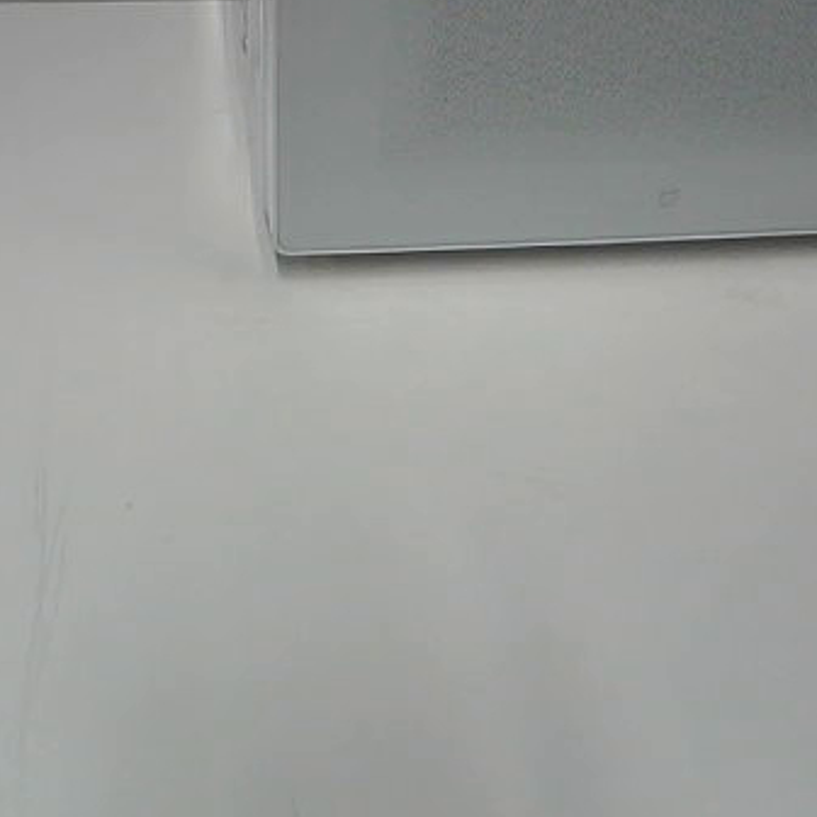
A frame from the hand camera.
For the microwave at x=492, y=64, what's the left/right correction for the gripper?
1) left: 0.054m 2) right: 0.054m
2
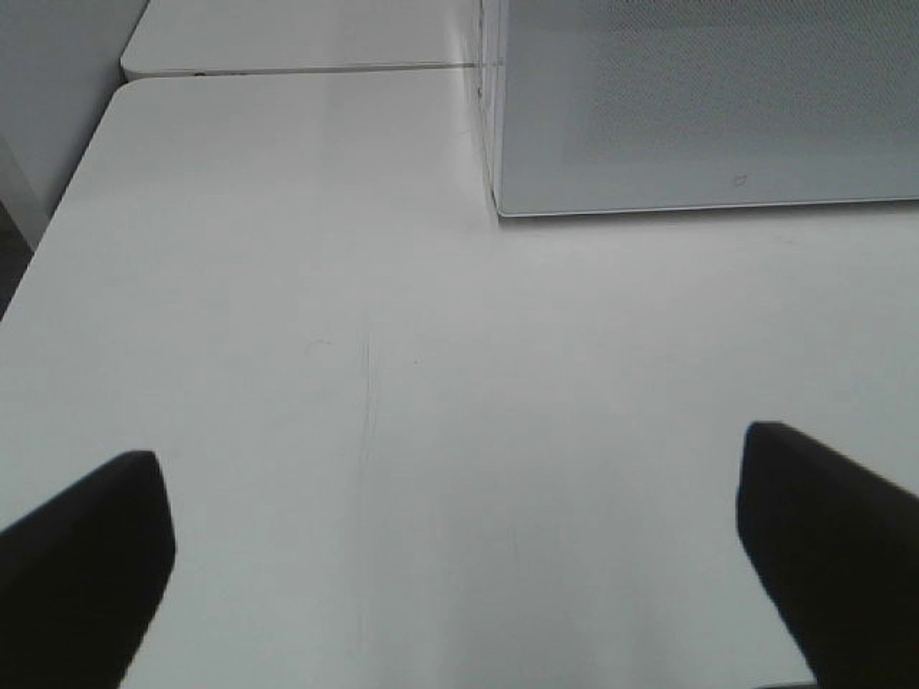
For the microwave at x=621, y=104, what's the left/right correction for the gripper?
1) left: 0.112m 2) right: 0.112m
2
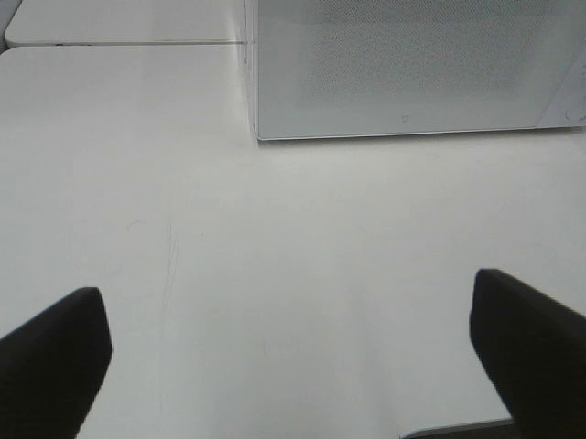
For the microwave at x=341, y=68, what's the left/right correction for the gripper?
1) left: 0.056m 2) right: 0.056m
2
